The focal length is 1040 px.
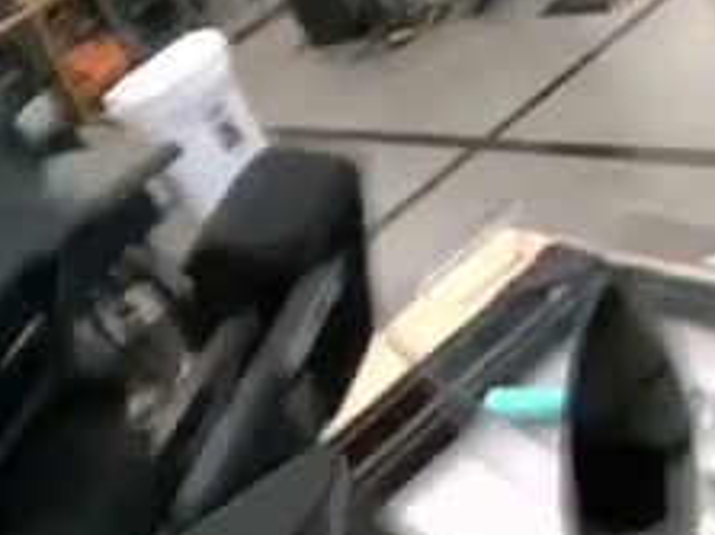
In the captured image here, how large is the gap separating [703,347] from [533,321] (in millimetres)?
128

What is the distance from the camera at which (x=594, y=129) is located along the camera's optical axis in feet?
9.888

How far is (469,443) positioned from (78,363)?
49.1cm

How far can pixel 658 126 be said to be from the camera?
282.1cm

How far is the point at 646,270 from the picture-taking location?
0.697m

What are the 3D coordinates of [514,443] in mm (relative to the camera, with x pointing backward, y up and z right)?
(-624, -108, 97)

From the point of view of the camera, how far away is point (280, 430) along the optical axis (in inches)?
7.21

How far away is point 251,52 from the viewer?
17.552 ft

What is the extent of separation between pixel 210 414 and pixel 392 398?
52.4 cm

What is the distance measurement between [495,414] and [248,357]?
1.550ft

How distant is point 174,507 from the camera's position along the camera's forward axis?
0.177m

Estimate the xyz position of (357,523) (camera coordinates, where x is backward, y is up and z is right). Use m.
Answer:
(-0.177, -0.044, 0.000)

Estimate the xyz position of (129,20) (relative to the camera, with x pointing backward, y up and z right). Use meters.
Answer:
(-4.693, 1.072, -0.982)

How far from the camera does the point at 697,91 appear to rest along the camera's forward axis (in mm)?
2906

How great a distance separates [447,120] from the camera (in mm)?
3601

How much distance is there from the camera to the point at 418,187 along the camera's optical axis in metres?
3.314
